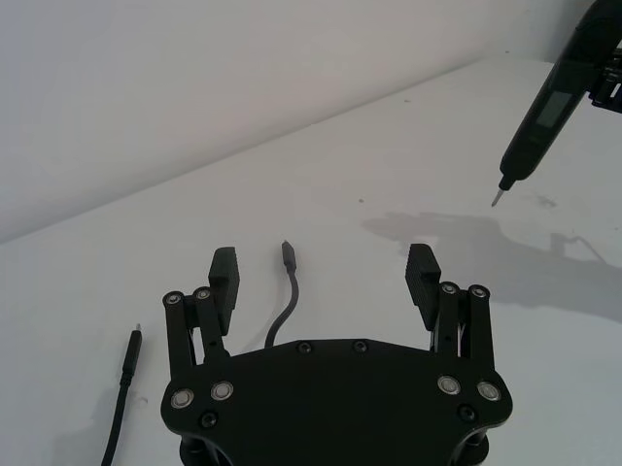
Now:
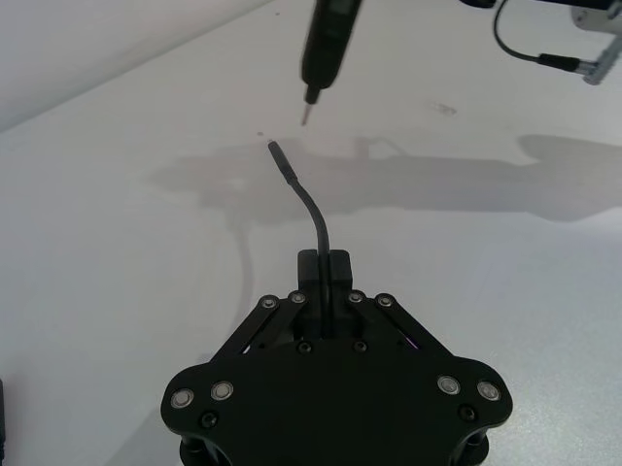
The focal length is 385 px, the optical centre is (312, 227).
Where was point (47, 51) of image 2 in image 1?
[224, 123]
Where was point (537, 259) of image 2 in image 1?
[601, 364]
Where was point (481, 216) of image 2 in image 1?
[549, 308]
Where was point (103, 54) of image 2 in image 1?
[261, 126]
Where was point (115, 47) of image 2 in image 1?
[270, 121]
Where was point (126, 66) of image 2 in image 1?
[276, 135]
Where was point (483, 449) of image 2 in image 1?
on the gripper
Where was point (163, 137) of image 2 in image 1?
[286, 193]
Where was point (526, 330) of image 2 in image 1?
[561, 427]
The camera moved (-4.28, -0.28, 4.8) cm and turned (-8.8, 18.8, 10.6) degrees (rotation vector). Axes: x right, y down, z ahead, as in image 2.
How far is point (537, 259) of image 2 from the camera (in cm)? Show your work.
Same point in image 1: (601, 364)
Lens distortion: small
Corrected for the turn = (601, 364) rotated by (8.8, -18.8, -10.6) degrees = (444, 250)
Parallax in x = 444 - 537 = -93 px
Pixels from centre = 444 - 312 = 132 px
Depth = (focal length * move right - pixels from centre * move ahead) / parallax = (385 * (-4.28) - 132 * 4.8) / (-93) = (-1647.8 - 633.6) / (-93) = -2281.4 / (-93) = 24.5 cm
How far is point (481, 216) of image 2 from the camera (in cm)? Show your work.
Same point in image 1: (549, 308)
Lens distortion: small
Corrected for the turn = (549, 308) rotated by (8.8, -18.8, -10.6) degrees = (402, 213)
Parallax in x = 402 - 481 = -79 px
Pixels from centre = 402 - 312 = 90 px
Depth = (focal length * move right - pixels from centre * move ahead) / parallax = (385 * (-4.28) - 90 * 4.8) / (-79) = (-1647.8 - 432) / (-79) = -2079.8 / (-79) = 26.3 cm
